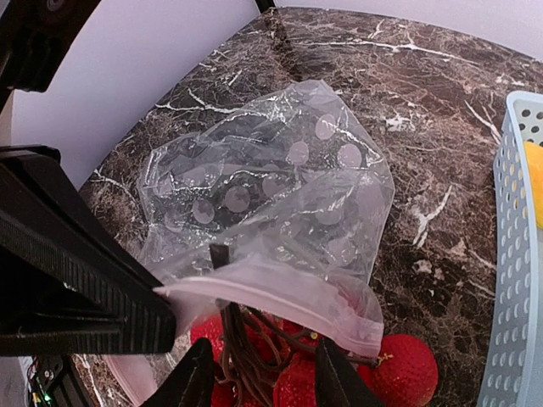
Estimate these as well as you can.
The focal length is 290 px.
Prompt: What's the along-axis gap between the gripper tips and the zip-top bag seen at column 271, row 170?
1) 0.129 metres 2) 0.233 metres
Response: 2) 0.233 metres

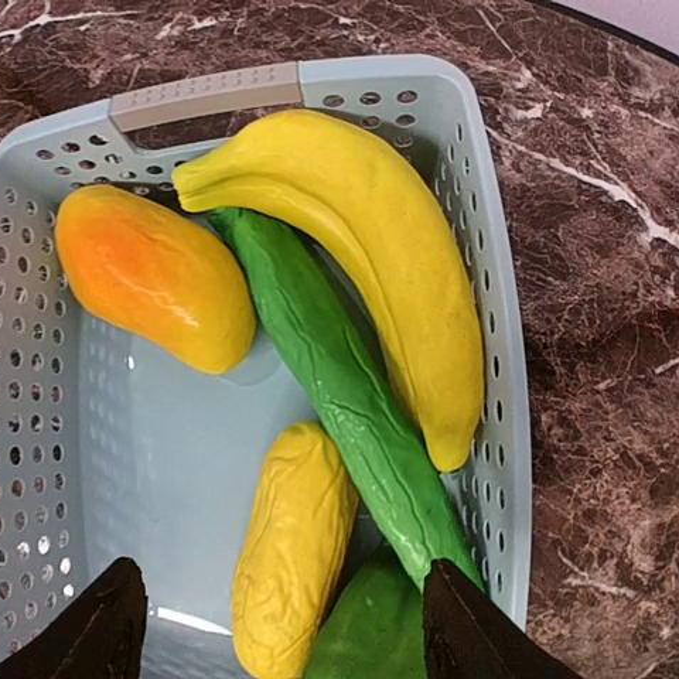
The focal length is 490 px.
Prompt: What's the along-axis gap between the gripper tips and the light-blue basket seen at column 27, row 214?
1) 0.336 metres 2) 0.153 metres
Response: 2) 0.153 metres

